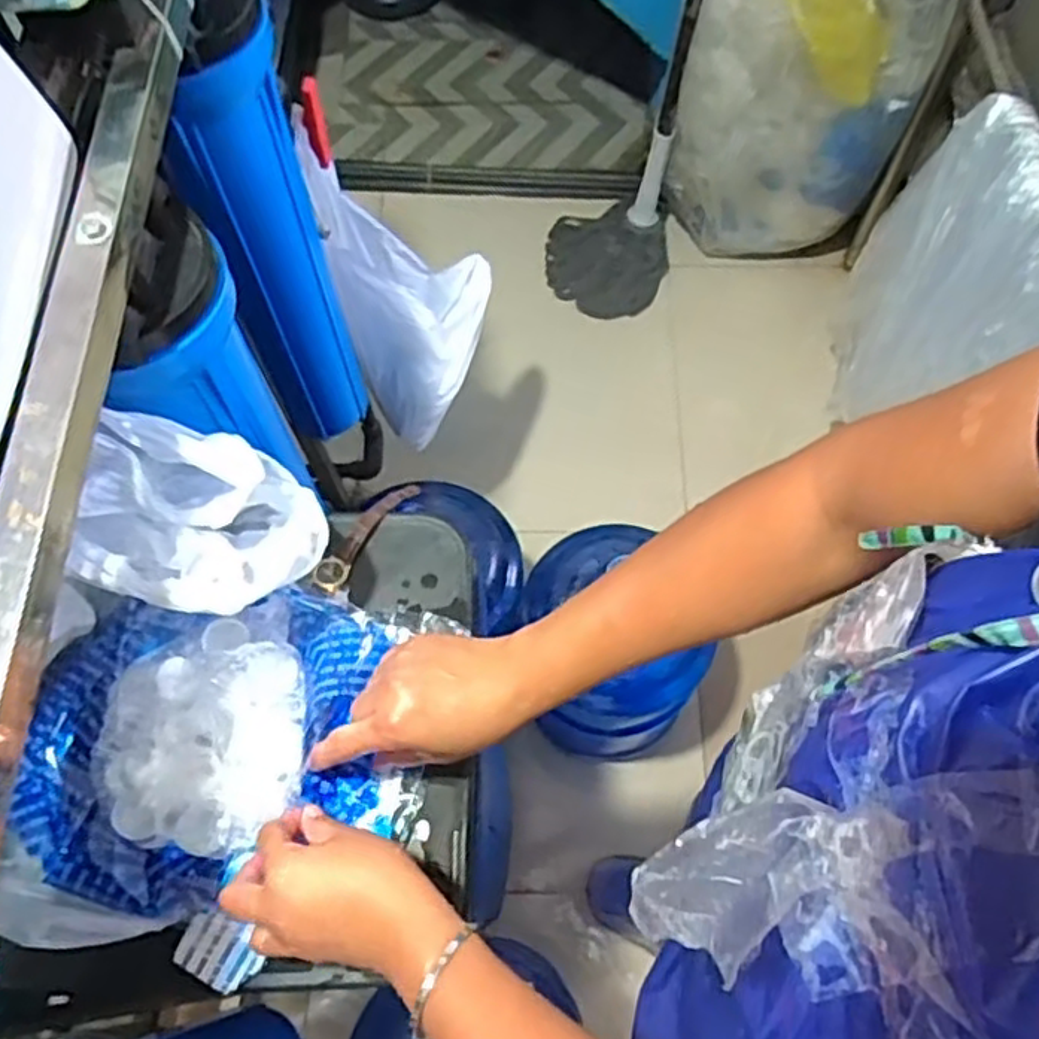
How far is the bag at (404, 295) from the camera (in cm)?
101.2
